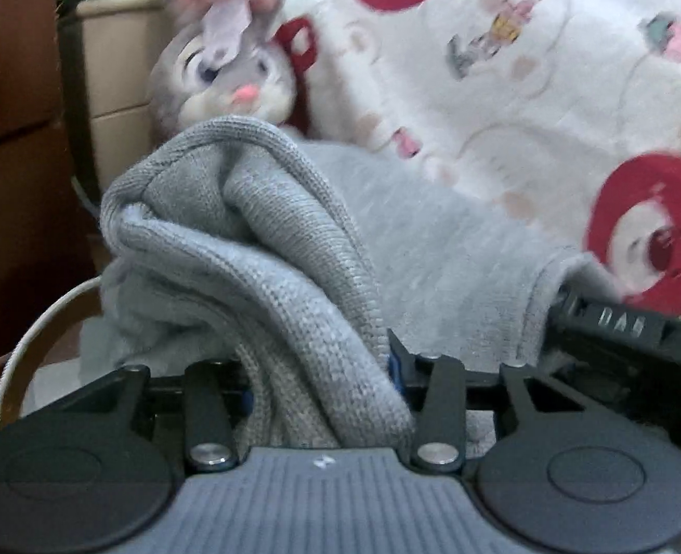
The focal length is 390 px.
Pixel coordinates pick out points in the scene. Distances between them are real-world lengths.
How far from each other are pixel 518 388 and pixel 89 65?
544mm

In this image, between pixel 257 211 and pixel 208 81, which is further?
pixel 208 81

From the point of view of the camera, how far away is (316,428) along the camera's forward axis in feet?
0.281

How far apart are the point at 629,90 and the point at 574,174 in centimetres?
12.1

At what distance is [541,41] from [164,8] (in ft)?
1.518

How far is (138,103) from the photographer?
430mm

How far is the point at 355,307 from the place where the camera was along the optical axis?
9.2cm

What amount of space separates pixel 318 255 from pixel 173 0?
0.461 meters

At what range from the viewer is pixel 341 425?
8.3 centimetres

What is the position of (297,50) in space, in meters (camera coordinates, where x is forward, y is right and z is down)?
(0.484, -0.060, -0.322)

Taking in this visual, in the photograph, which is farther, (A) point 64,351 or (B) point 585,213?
(B) point 585,213

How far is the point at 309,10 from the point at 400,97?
0.629ft

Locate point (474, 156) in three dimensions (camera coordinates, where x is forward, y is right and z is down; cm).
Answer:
(44.2, 16.7, -14.5)

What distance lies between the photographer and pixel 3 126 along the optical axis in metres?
0.176

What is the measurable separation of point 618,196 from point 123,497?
0.470m

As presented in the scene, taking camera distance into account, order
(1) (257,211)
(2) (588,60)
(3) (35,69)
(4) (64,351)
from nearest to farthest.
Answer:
(1) (257,211)
(3) (35,69)
(4) (64,351)
(2) (588,60)

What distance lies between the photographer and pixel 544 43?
0.330 m

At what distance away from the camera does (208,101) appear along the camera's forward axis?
1.238ft

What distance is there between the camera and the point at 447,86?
0.423 m

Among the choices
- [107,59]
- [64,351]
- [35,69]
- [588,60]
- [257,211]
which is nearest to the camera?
[257,211]

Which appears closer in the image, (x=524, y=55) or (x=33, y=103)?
(x=33, y=103)

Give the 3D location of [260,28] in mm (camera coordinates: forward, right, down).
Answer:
(403, -97, -307)

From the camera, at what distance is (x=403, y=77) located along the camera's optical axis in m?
0.450
